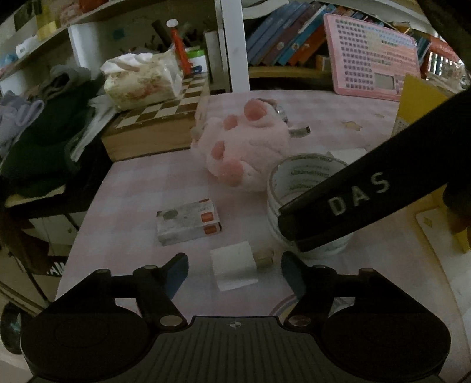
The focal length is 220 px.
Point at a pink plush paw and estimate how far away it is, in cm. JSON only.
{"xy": [231, 172], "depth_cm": 17.8}
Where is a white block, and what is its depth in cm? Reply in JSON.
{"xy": [234, 267], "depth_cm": 14.1}
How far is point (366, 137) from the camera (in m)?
0.288
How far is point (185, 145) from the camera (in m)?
0.287
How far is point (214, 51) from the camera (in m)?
0.437
